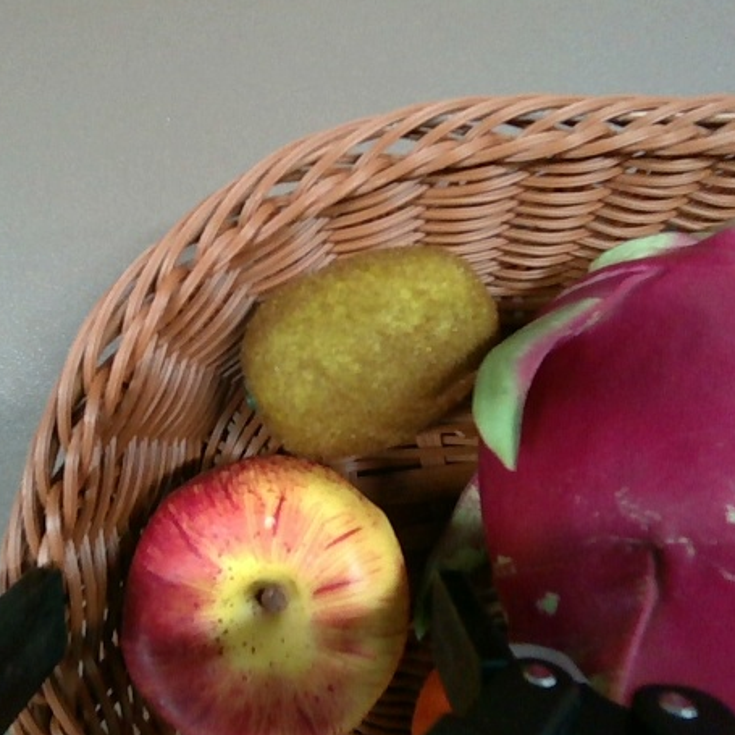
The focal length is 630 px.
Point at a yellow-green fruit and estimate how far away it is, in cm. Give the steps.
Location: (369, 346)
Endpoints: (249, 402), (492, 302)
Size in the image = √((492 − 249)² + (402 − 302)²) = 263 px
Real size ≈ 6.7 cm
Distance = focal length × real size / size in the image = 630 × 6.7 / 263 = 16.0 cm
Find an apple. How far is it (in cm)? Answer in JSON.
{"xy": [264, 600], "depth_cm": 14.6}
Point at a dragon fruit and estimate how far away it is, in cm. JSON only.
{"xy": [672, 493], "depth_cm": 11.2}
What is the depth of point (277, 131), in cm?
21.1
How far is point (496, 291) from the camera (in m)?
0.205
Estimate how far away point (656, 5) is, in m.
0.218
